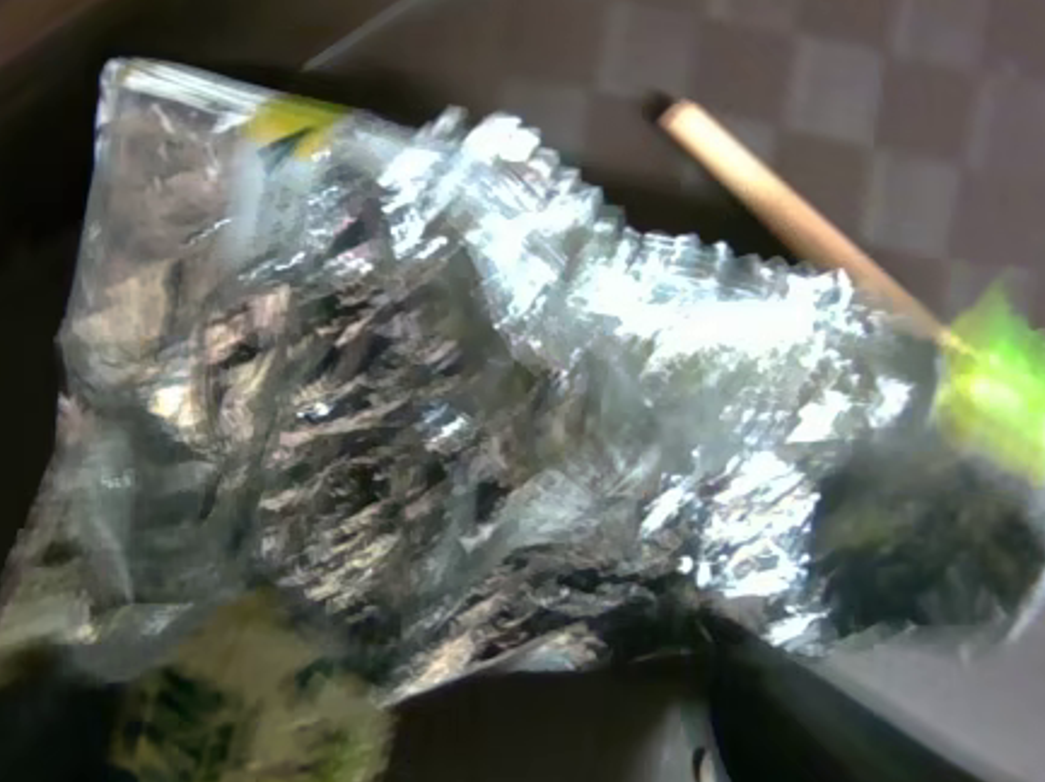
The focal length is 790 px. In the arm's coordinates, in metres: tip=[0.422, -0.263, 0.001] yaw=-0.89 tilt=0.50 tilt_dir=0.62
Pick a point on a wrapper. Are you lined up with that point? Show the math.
Wrapper: pixel (471, 416)
Where the gripper would land: (407, 661)
Offset right in the image ~ 0.006 m
Offset up in the image ~ 0.030 m
Image right, in the arm's axes = (cos(yaw), sin(yaw)) = (cos(-0.89), sin(-0.89)) = (0.629, -0.777)
Image up, in the arm's axes = (-sin(yaw), cos(yaw)) = (0.777, 0.629)
Move = offset right * image right + offset up * image up = 0.006 * (0.629, -0.777) + 0.030 * (0.777, 0.629) = (0.027, 0.014) m
New position = tip + move = (0.422, -0.263) + (0.027, 0.014) = (0.449, -0.249) m
Length of the move = sqrt(0.027**2 + 0.014**2) = 0.030 m
Lined up (within 0.02 m)? 0.030 >= 0.02, so no
